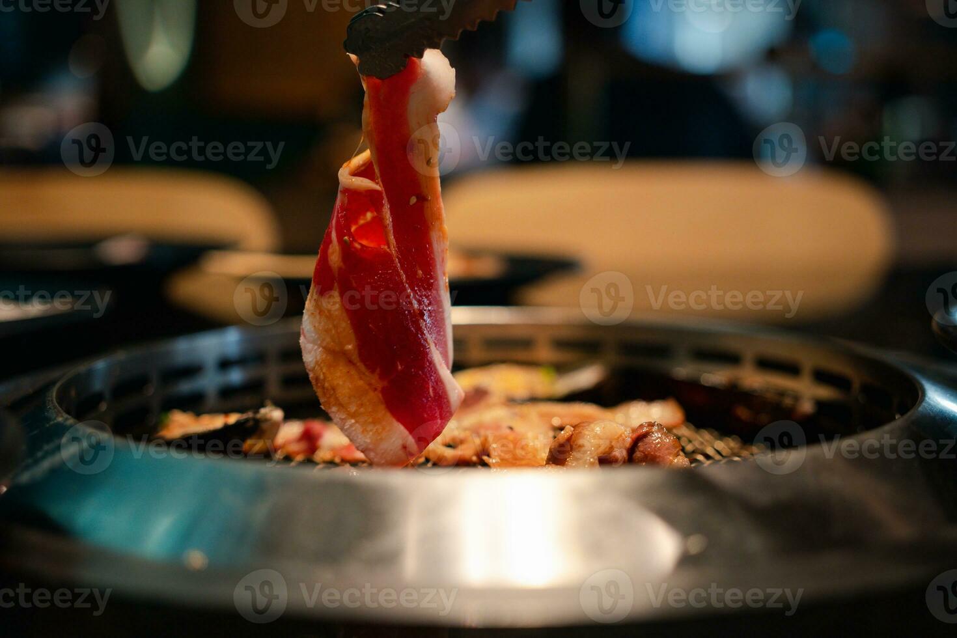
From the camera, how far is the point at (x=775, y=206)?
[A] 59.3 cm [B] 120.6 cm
[B]
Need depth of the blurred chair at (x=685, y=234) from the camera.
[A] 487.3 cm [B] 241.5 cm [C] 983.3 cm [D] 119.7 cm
[D]
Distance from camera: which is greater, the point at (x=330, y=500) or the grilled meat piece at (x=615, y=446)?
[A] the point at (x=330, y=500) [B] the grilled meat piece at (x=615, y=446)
[B]
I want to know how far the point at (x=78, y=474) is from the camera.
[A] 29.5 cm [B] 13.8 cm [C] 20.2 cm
[A]
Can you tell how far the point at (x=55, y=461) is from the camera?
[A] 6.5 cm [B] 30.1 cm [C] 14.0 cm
[B]
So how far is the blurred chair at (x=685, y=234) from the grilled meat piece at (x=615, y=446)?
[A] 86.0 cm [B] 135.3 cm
[A]
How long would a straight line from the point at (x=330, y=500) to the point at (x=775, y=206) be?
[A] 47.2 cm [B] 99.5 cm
[B]
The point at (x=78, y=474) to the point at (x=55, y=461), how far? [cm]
1.0 cm
